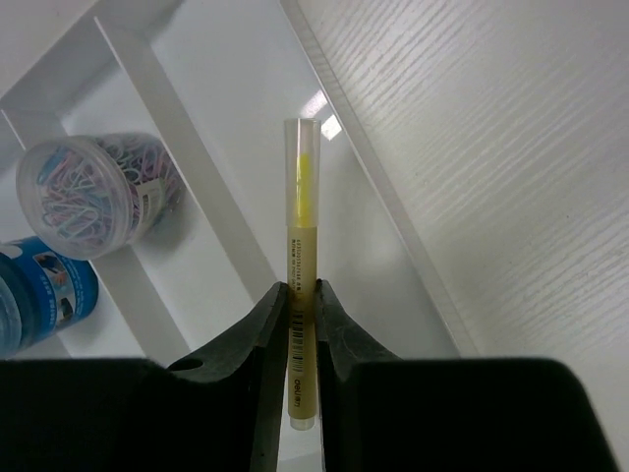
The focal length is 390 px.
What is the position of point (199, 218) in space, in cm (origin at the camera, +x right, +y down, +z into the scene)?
(-6.7, -1.1, 22.1)

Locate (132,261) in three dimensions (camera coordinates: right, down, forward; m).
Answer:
(-0.112, 0.014, 0.236)

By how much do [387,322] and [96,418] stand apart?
182 millimetres

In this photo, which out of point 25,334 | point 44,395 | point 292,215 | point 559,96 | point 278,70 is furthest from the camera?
point 25,334

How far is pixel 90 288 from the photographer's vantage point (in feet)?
0.817

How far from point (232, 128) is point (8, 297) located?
0.147m

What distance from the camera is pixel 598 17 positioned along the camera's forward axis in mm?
151

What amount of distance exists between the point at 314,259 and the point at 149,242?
0.139m

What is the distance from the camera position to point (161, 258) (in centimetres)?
23.5

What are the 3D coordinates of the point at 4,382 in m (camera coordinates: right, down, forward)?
(-0.027, 0.012, 0.033)

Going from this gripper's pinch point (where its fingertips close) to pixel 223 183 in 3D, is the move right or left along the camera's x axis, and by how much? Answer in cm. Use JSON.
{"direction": "left", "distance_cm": 4.5}

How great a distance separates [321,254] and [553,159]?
4.50 inches

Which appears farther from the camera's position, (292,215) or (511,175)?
(511,175)

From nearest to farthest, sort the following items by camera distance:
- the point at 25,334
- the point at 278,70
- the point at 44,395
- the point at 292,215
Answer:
the point at 44,395, the point at 292,215, the point at 278,70, the point at 25,334

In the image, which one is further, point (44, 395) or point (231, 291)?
point (231, 291)

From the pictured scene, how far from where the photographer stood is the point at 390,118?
180 mm

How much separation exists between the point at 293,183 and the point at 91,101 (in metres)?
0.163

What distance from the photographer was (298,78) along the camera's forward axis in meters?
0.187

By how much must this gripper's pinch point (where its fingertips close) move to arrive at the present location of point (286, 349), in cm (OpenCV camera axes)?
(-0.5, 1.7, -2.2)

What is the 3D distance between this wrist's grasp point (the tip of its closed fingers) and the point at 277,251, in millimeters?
65

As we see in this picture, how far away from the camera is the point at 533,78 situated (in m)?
0.161

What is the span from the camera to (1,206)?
0.263 meters

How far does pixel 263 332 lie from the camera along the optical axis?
3.66 inches

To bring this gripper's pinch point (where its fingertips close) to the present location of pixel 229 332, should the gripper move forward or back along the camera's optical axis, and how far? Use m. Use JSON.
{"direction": "back", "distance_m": 0.055}

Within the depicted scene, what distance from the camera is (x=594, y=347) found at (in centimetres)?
17.7

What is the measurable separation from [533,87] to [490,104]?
1.7 cm

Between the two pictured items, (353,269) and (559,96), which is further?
(353,269)
